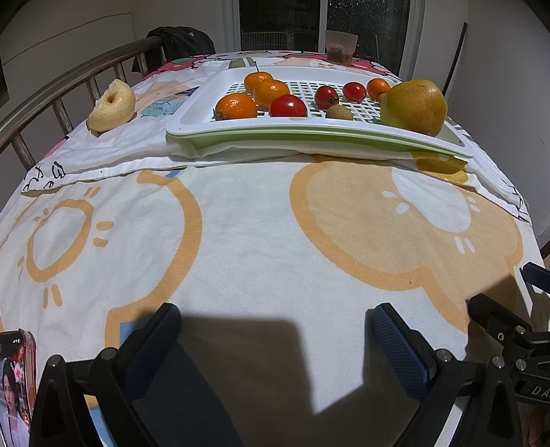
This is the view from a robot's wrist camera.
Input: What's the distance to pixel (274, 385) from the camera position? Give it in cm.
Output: 8.5 centimeters
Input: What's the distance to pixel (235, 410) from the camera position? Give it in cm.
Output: 7.6 centimeters
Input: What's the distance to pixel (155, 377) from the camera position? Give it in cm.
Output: 8.2 centimeters
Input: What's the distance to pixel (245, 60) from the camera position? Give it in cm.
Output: 42.3 centimeters
